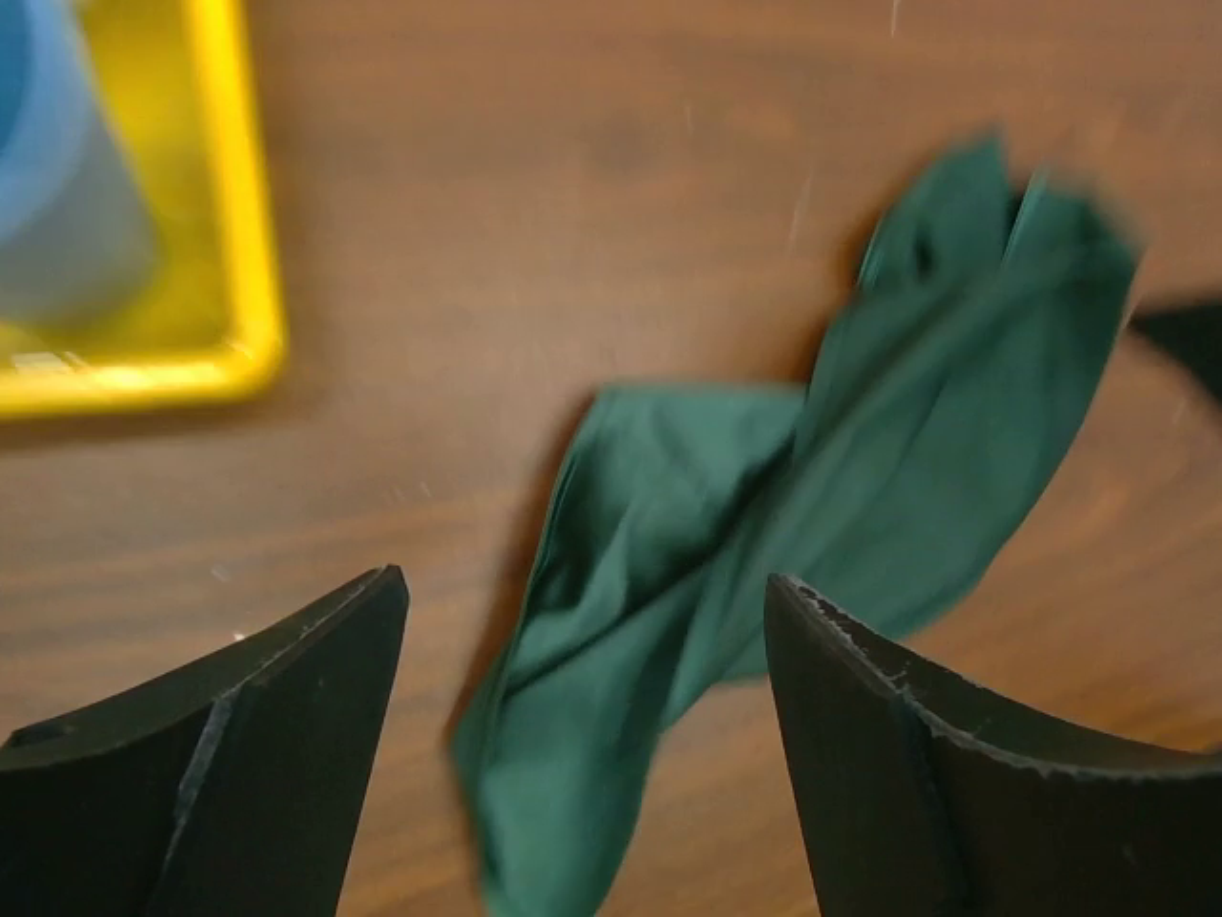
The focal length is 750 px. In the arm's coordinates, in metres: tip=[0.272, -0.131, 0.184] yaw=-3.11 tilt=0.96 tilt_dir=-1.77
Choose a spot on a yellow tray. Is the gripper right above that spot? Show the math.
Yellow tray: pixel (201, 335)
Going straight down, the gripper lands at: (469, 554)
Offset right in the picture ~ -0.103 m
Offset up in the picture ~ 0.083 m
Picture right, in the arm's axes = (cos(yaw), sin(yaw)) = (cos(-3.11), sin(-3.11)) = (-1.000, -0.032)
Picture up, in the arm's axes = (-sin(yaw), cos(yaw)) = (0.032, -1.000)
Move = offset right * picture right + offset up * picture up = -0.103 * (-1.000, -0.032) + 0.083 * (0.032, -1.000) = (0.106, -0.080) m
Goal = tip + move = (0.272, -0.131) + (0.106, -0.080) = (0.378, -0.211) m
Length of the move = sqrt(0.106**2 + (-0.080)**2) = 0.133 m
Lined up (within 0.02 m)? 0.133 >= 0.02, so no
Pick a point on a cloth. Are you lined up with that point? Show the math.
Cloth: pixel (881, 482)
Going straight down, the gripper lands at: (469, 554)
Offset right in the picture ~ 0.205 m
Offset up in the picture ~ 0.035 m
Picture right, in the arm's axes = (cos(yaw), sin(yaw)) = (cos(-3.11), sin(-3.11)) = (-1.000, -0.032)
Picture up, in the arm's axes = (-sin(yaw), cos(yaw)) = (0.032, -1.000)
Move = offset right * picture right + offset up * picture up = 0.205 * (-1.000, -0.032) + 0.035 * (0.032, -1.000) = (-0.204, -0.042) m
Goal = tip + move = (0.272, -0.131) + (-0.204, -0.042) = (0.068, -0.173) m
Length of the move = sqrt((-0.204)**2 + (-0.042)**2) = 0.208 m
Lined up (within 0.02 m)? 0.208 >= 0.02, so no
